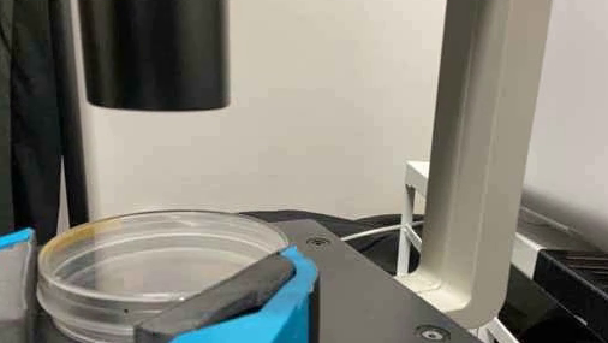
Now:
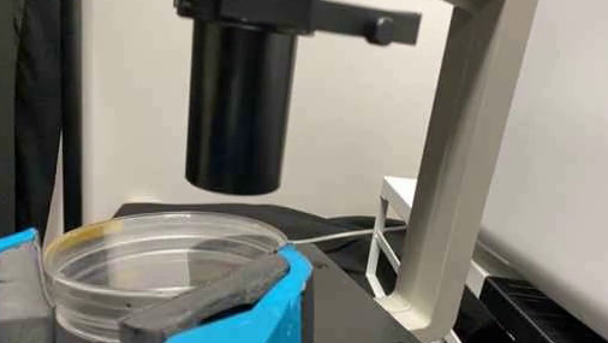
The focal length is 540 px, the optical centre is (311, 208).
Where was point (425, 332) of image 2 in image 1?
[464, 315]
